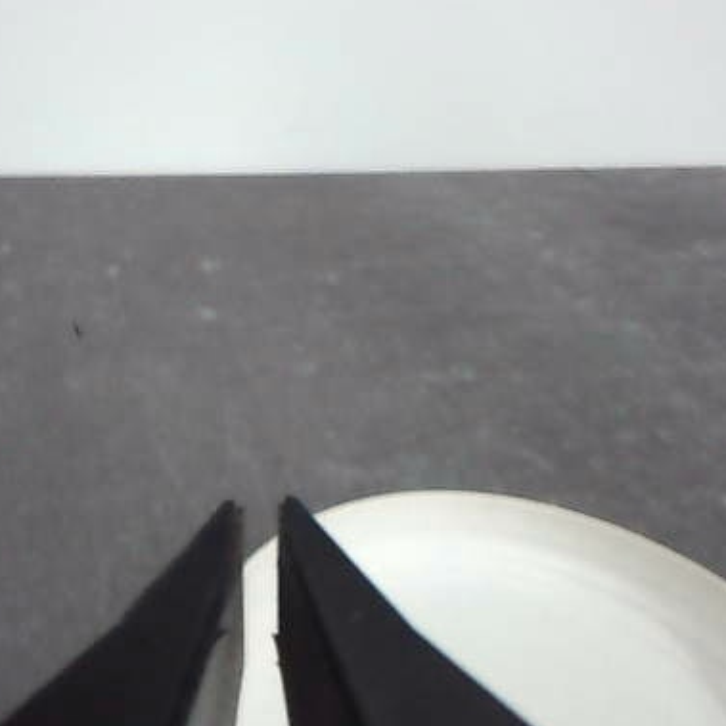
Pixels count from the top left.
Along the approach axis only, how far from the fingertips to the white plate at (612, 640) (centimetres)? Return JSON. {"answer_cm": 14}
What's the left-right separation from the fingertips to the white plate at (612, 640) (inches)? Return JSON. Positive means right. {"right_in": 5}
